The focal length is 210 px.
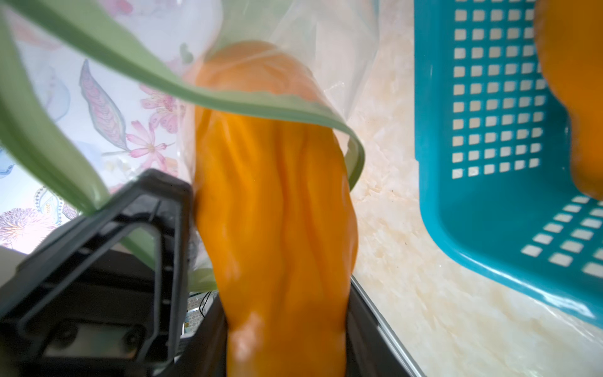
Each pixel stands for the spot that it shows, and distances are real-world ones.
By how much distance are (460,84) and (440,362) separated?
32.3cm

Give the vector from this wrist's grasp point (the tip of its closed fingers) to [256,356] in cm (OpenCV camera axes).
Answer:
(-1.2, 0.0, -3.0)

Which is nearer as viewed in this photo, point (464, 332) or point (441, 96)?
point (441, 96)

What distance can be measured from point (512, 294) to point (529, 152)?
0.419 ft

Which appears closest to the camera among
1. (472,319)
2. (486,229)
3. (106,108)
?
(486,229)

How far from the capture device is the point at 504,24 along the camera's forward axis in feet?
0.471

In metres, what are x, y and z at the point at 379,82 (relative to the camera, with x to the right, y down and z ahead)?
(0.121, -0.131, 0.300)

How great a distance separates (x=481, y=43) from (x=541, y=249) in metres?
0.126

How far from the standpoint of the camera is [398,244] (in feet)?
1.027

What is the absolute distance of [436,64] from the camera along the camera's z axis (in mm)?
140

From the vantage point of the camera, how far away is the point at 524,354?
7.77 inches

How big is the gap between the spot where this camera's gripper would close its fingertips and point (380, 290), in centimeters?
32.7

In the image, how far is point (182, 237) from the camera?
7.2cm

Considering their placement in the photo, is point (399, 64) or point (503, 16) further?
point (399, 64)

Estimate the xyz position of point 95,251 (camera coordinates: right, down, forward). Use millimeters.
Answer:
(-63, 21, 66)

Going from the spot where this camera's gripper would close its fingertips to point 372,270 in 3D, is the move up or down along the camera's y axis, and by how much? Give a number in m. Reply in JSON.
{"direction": "down", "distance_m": 0.096}

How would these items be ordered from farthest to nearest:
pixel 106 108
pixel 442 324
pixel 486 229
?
pixel 106 108
pixel 442 324
pixel 486 229

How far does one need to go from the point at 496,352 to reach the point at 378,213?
183 mm

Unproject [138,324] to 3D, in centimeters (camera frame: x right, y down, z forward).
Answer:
(-6.5, 5.6, 8.8)

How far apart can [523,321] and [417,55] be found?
24.3cm

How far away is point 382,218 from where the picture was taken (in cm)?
33.3

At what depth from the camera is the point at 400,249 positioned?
0.310m

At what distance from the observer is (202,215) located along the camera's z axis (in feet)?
0.239

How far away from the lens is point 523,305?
0.192 metres

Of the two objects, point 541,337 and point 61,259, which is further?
point 541,337

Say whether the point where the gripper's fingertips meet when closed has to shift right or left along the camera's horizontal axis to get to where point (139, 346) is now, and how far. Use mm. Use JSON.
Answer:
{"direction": "left", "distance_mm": 65}

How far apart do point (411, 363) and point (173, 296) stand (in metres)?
0.395
